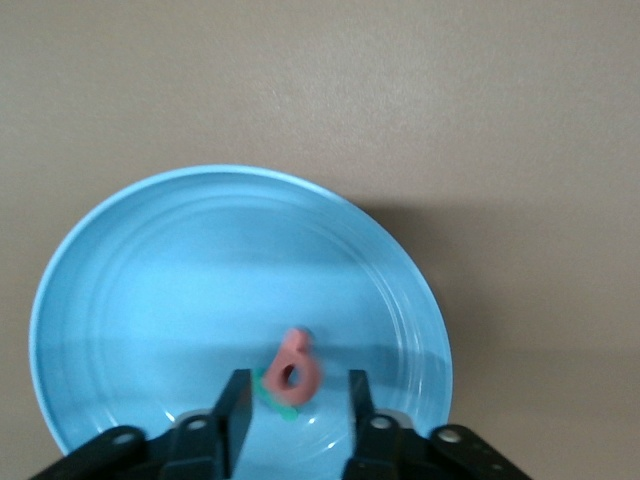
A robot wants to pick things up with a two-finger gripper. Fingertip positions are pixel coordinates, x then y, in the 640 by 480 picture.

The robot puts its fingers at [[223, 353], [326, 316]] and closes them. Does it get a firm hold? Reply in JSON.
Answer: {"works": false, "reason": "slips"}

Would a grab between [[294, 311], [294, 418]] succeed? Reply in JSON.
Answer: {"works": false, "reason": "slips"}

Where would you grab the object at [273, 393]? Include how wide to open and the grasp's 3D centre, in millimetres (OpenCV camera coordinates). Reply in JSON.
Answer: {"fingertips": [[249, 354], [343, 383]], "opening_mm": 49, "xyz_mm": [-13, 62, 192]}

